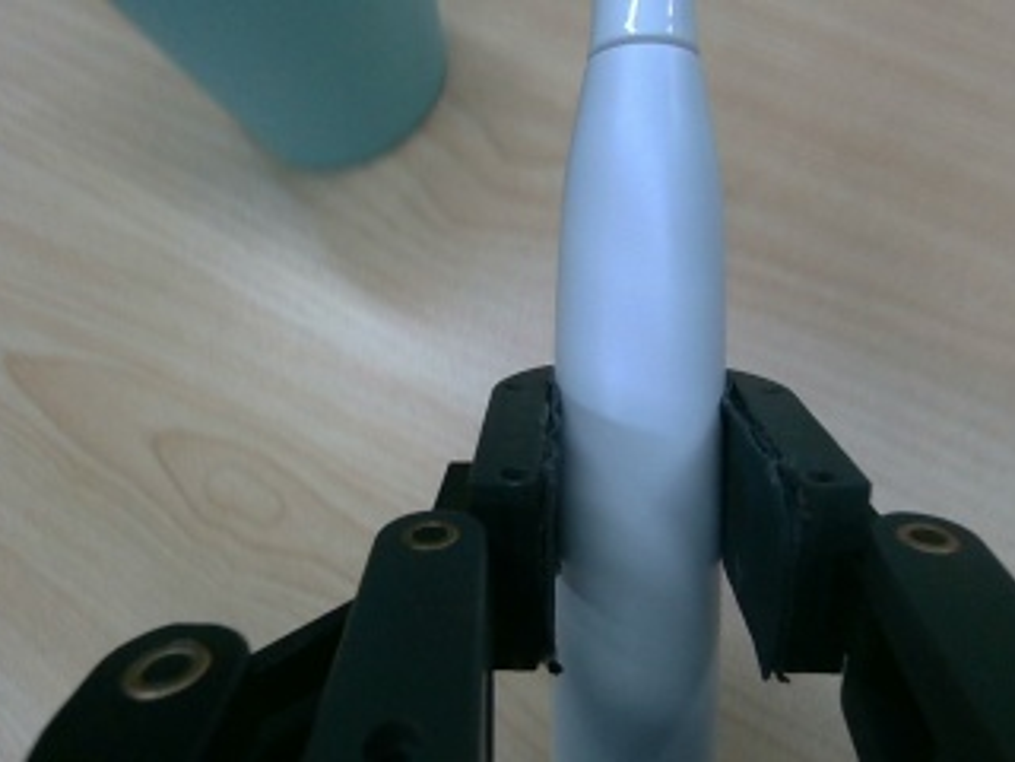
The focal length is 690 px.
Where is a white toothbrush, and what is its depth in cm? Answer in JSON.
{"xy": [635, 300], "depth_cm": 8.8}
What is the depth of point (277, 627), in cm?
17.1
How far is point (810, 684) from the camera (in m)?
0.16
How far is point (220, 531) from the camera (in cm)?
18.0
